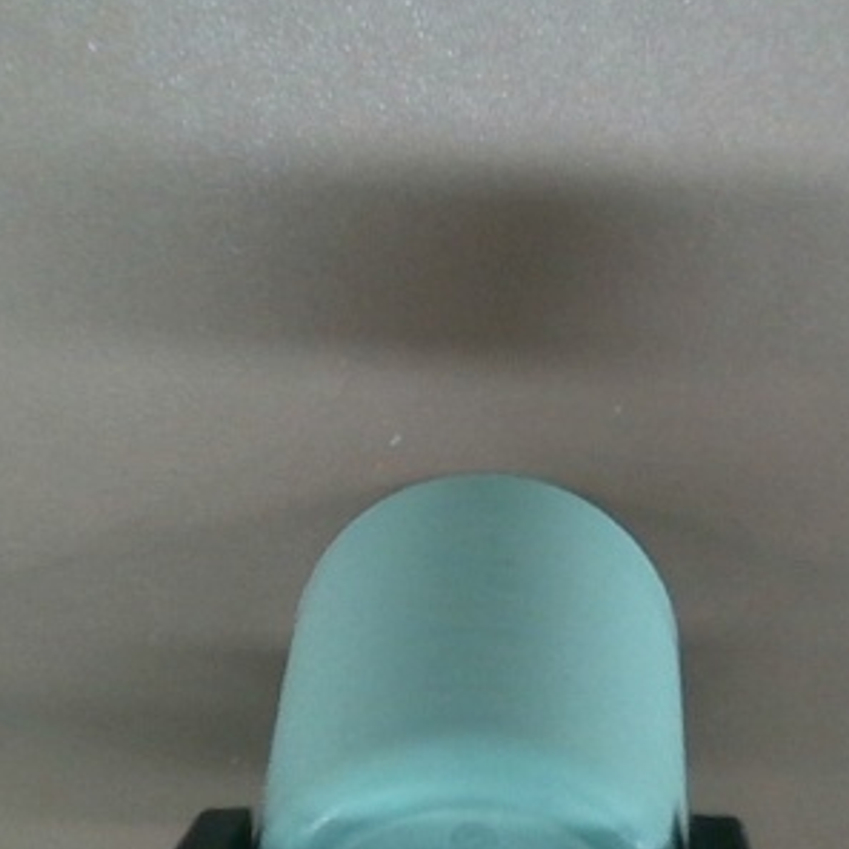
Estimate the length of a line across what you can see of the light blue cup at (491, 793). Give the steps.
Real size ≈ 5.5 cm
Edges: (267, 788), (684, 798)
Apparent size = √((684 − 267)² + (798 − 788)²) = 417 px
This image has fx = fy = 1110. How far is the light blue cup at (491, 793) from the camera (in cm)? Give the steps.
Distance = focal length × real size / apparent size = 1110 × 5.5 / 417 = 14.6 cm
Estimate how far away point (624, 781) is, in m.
0.141
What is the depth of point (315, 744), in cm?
14.5
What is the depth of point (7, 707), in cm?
21.3
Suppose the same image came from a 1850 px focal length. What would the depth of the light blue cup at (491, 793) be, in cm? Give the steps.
Distance = focal length × real size / apparent size = 1850 × 5.5 / 417 = 24.4 cm
